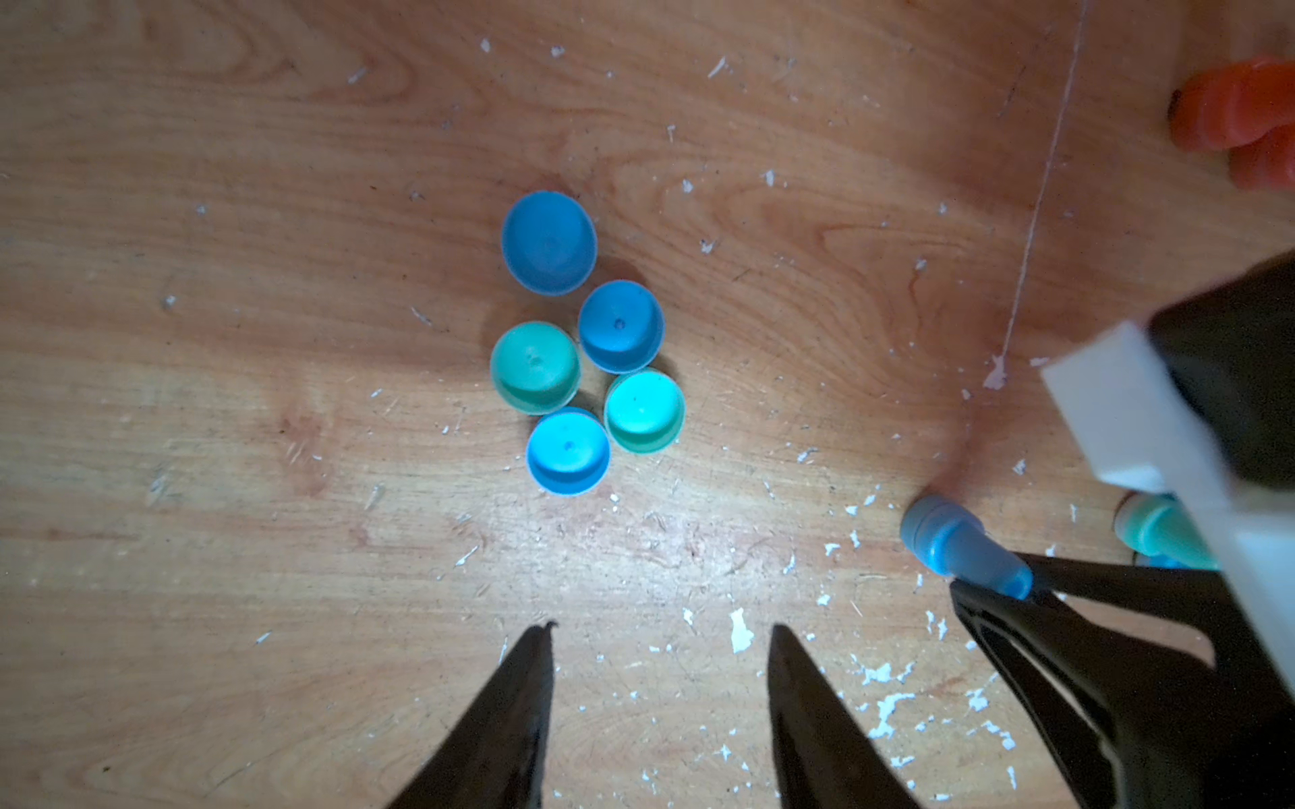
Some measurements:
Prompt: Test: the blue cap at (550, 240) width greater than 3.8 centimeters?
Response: No

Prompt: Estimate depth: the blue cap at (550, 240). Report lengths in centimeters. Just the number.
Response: 13.0

